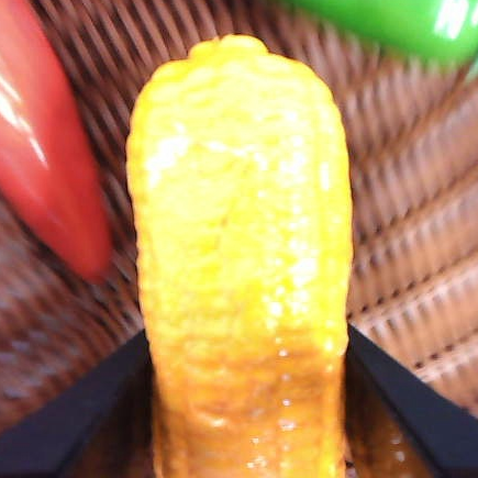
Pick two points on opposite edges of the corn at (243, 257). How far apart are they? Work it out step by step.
Real span ≈ 4.2 cm
Edge pixels: (136, 259), (351, 255)
Span in the image = √((351 − 136)² + (259 − 255)²) = 215 px
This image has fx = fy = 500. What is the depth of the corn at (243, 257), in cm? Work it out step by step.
Distance = focal length × real span ÷ span in the image = 500 × 4.2 ÷ 215 = 9.8 cm
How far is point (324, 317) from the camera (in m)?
0.093
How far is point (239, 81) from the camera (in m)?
0.089
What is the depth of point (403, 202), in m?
0.158
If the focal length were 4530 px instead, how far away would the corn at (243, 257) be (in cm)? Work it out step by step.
Distance = focal length × real span ÷ span in the image = 4530 × 4.2 ÷ 215 = 88.5 cm
